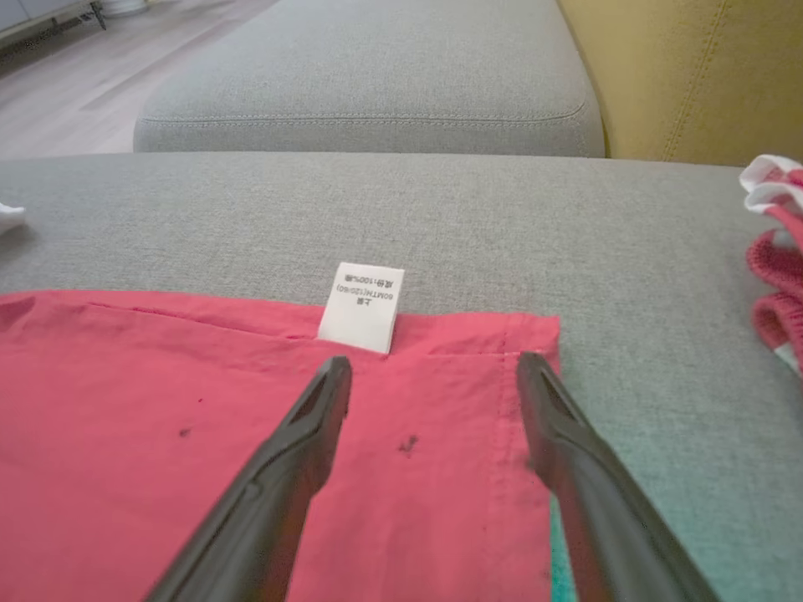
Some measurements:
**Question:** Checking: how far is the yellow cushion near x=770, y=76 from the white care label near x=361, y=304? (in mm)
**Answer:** About 381 millimetres

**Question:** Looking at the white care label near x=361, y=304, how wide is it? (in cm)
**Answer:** About 2.7 centimetres

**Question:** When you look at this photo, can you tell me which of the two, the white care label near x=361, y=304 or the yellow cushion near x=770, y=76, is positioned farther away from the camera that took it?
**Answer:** The yellow cushion

